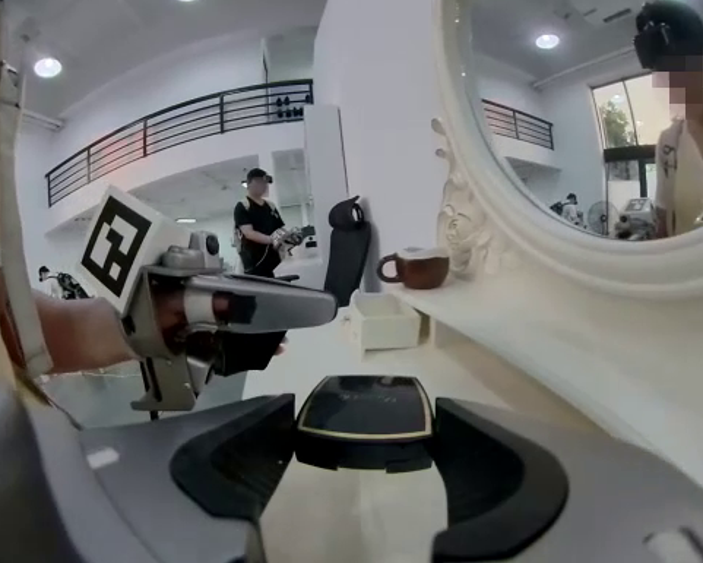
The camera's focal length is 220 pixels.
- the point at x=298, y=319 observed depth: 15 centimeters.
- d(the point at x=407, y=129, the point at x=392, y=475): 70 centimeters.
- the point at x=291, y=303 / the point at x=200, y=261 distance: 8 centimeters.
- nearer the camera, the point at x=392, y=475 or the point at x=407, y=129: The point at x=392, y=475.
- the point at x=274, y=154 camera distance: 313 centimeters.
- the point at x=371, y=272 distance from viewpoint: 114 centimeters.
